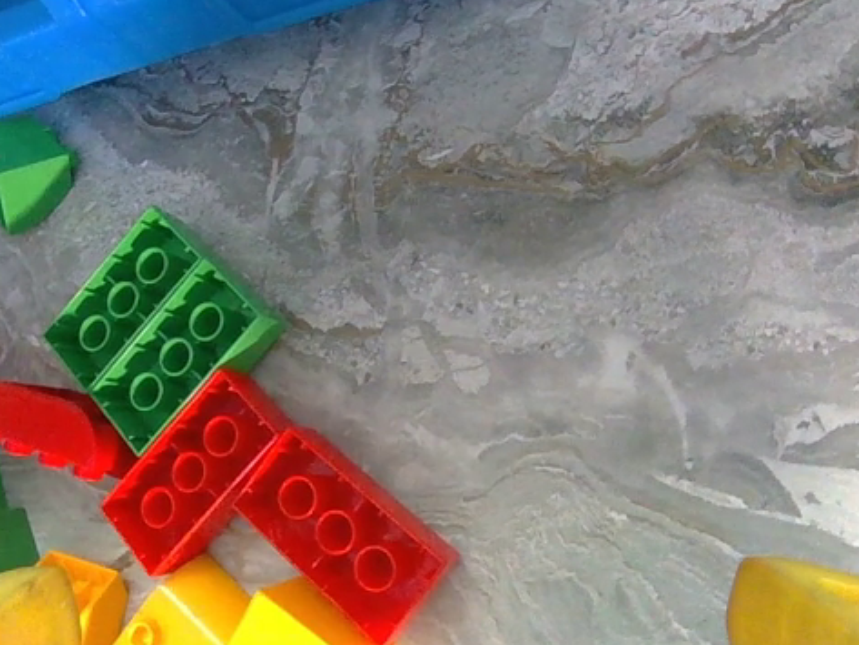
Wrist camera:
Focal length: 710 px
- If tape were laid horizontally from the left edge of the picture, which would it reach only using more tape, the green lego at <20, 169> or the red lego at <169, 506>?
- the red lego
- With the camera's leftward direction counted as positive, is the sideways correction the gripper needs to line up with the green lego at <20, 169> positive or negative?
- positive
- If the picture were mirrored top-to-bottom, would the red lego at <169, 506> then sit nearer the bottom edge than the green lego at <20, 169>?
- no
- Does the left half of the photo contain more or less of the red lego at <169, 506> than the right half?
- more
